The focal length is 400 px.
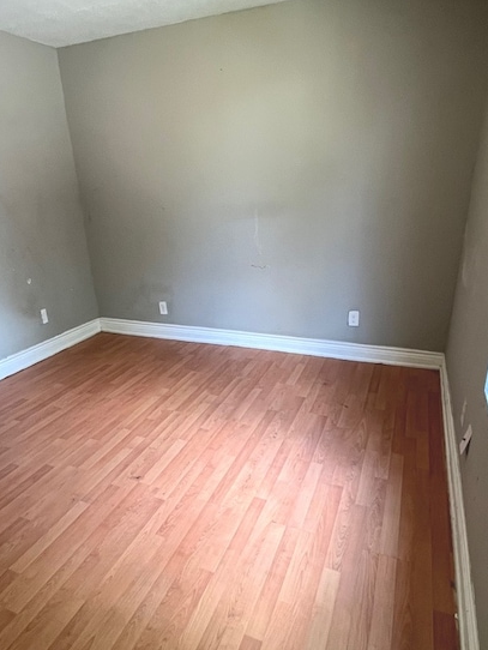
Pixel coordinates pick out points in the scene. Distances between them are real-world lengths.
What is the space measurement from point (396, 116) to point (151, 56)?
6.01 ft

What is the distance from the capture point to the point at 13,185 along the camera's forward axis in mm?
3073

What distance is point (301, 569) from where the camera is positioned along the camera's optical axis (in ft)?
4.76

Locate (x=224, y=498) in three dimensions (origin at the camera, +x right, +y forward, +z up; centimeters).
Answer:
(-9, 180, -80)

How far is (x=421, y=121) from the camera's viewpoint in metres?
2.61

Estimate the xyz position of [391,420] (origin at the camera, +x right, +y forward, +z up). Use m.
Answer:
(0.87, 2.37, -0.57)

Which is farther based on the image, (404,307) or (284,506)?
(404,307)

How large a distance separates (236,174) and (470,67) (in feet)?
5.14

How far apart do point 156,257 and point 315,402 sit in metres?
1.92

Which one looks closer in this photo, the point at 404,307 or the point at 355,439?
the point at 355,439

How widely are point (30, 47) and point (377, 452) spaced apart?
3.72 metres

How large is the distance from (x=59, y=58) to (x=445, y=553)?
13.7 ft

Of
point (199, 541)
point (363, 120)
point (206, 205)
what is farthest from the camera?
point (206, 205)

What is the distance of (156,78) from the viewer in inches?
123

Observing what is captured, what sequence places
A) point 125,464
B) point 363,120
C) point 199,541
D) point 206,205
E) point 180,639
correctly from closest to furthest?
point 180,639
point 199,541
point 125,464
point 363,120
point 206,205

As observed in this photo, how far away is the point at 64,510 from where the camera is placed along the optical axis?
1762mm

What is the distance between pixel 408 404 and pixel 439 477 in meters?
0.68

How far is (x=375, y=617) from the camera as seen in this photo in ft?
4.19

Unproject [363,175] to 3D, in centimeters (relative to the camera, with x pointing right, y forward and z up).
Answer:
(82, 281, 101)

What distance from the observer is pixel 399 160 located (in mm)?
2715

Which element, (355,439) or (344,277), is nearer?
(355,439)

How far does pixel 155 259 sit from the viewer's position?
358 centimetres

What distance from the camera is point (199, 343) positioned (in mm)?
3638
